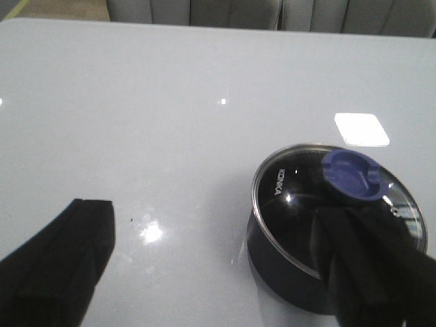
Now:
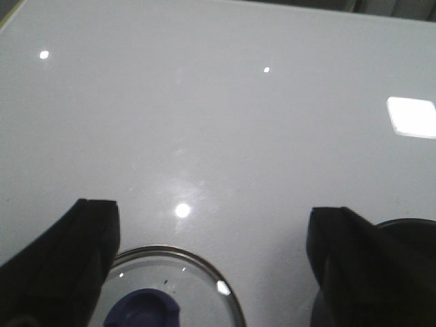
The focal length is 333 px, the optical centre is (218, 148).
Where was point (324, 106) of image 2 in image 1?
[252, 92]
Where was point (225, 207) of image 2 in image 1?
[174, 167]
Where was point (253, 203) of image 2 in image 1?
[197, 162]
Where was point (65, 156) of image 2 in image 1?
[36, 141]
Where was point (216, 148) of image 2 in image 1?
[165, 127]
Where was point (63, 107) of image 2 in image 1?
[31, 106]
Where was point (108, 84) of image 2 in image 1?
[69, 86]
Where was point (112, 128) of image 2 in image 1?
[75, 118]
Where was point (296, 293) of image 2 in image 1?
[232, 218]
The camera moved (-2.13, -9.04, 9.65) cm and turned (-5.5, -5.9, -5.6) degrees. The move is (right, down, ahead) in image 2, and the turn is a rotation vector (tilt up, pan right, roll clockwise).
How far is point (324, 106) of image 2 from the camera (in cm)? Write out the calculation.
In image 1: (252, 92)
Lens distortion: small
With the camera's turn undone = (252, 92) rotated by (5.5, 5.9, 5.6) degrees = (295, 63)
Parallax in y = 63 - 106 = -43 px
Pixels from centre = 63 - 148 = -85 px
Depth = (focal length * move down - pixels from centre * move ahead) / parallax = (333 * (-9.04) - (-85) * 9.65) / (-43) = (-3010.32 - (-820.25)) / (-43) = -2190.07 / (-43) = 50.9 cm
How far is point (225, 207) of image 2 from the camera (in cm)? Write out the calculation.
In image 1: (174, 167)
Lens distortion: small
With the camera's turn undone = (174, 167) rotated by (5.5, 5.9, 5.6) degrees = (208, 132)
Parallax in y = 132 - 207 = -75 px
Pixels from centre = 132 - 148 = -16 px
Depth = (focal length * move down - pixels from centre * move ahead) / parallax = (333 * (-9.04) - (-16) * 9.65) / (-75) = (-3010.32 - (-154.4)) / (-75) = -2855.92 / (-75) = 38.1 cm
